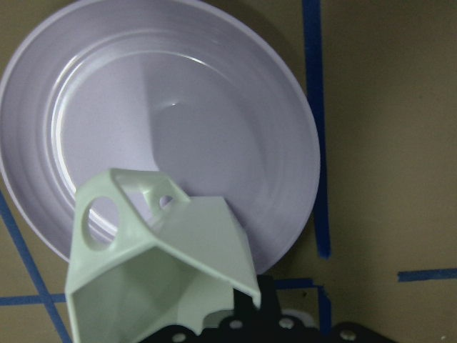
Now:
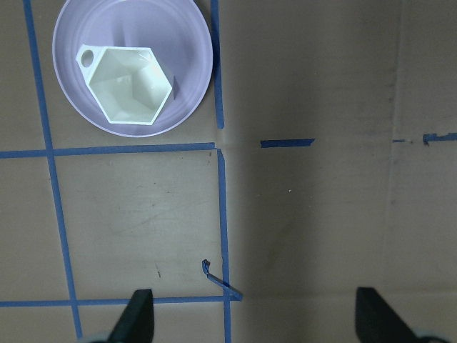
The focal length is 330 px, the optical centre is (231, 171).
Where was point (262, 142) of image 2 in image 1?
[401, 274]
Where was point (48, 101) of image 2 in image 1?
[24, 233]
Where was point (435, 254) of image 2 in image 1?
out of view
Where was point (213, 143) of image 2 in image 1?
[310, 280]
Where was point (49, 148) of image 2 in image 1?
[44, 295]
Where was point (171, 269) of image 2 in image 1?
out of view
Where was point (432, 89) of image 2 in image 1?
out of view
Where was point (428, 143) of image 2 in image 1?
out of view
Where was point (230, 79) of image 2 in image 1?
[345, 181]
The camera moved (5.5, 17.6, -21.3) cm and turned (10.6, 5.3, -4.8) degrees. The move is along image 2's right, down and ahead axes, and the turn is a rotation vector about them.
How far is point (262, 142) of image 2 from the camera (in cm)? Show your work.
Match in image 1: (401, 274)
Lens distortion: small
Corrected for the turn = (401, 274) rotated by (-10.6, -5.3, 4.8) degrees = (364, 353)
Parallax in y = 353 - 142 = 211 px
Pixels from centre = 353 - 171 = 182 px
Depth = (focal length · move down - pixels from centre · move ahead) / parallax = (330 · 17.6 - 182 · (-21.3)) / 211 = (5808 - (-3876.6)) / 211 = 9684.6 / 211 = 45.9 cm
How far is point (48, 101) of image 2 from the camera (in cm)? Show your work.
Match in image 1: (24, 233)
Lens distortion: small
Corrected for the turn = (24, 233) rotated by (-10.6, -5.3, 4.8) degrees = (-42, 284)
Parallax in y = 284 - 101 = 183 px
Pixels from centre = 284 - 171 = 113 px
Depth = (focal length · move down - pixels from centre · move ahead) / parallax = (330 · 17.6 - 113 · (-21.3)) / 183 = (5808 - (-2406.9)) / 183 = 8214.9 / 183 = 44.9 cm
